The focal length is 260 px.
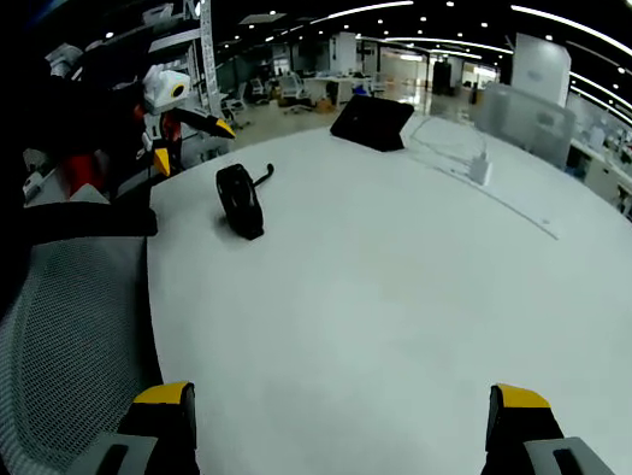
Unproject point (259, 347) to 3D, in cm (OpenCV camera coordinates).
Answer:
(-5.4, 10.0, 21.5)

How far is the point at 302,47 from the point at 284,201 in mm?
5536

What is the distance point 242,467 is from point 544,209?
63.1cm

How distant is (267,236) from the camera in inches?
13.49

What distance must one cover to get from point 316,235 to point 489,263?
0.232 metres

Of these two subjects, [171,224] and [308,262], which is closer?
[308,262]

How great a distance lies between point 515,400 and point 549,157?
3.882 ft

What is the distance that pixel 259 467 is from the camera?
0.424 ft

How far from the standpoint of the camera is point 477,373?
16.8 centimetres

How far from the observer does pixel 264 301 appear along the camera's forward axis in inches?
10.12

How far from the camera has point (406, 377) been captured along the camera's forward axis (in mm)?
179

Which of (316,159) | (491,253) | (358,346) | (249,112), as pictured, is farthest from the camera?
(249,112)

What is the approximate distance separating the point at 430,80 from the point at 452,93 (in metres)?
0.540

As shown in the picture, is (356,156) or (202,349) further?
(356,156)

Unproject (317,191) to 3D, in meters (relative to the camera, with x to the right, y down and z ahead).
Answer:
(0.001, -0.079, 0.429)

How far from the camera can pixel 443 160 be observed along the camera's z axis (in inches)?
20.82

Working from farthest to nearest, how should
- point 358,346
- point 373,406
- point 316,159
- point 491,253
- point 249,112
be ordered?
point 249,112, point 316,159, point 491,253, point 358,346, point 373,406

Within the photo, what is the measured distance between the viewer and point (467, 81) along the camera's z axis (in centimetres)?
398.1

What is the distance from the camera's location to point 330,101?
3.711 m

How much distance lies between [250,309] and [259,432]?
0.125 metres

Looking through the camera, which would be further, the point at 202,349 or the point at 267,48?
the point at 267,48

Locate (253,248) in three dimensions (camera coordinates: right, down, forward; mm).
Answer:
(-82, 14, 326)

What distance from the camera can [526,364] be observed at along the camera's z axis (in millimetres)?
160
